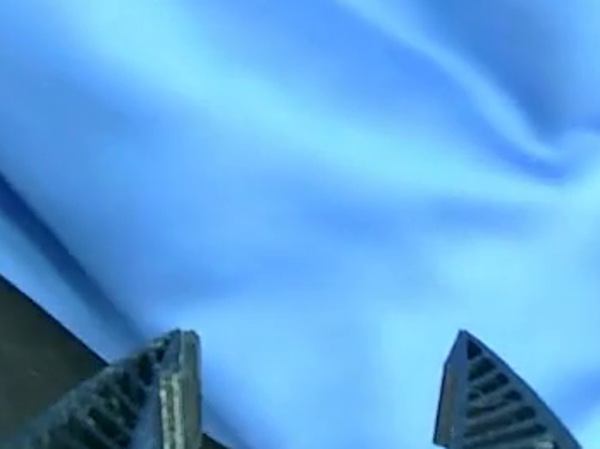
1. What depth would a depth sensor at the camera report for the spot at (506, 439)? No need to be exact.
10 cm
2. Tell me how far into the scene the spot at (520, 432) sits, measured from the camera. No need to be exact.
10 cm
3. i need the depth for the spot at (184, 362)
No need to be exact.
13 cm
